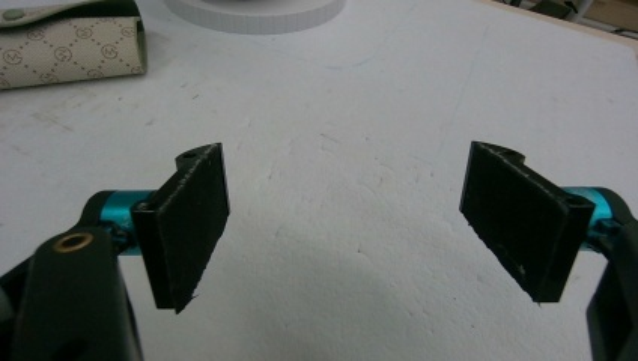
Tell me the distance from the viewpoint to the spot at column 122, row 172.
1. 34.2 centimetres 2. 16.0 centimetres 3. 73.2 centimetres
2. 16.0 centimetres
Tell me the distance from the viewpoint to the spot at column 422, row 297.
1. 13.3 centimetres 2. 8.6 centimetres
1. 13.3 centimetres
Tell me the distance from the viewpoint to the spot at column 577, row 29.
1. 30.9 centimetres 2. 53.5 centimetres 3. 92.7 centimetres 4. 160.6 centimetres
1. 30.9 centimetres
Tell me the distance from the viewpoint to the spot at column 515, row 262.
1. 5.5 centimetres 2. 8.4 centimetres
2. 8.4 centimetres
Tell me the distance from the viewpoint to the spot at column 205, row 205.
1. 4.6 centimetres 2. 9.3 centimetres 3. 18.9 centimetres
2. 9.3 centimetres
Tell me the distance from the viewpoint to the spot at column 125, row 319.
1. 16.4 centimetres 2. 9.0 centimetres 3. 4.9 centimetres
3. 4.9 centimetres
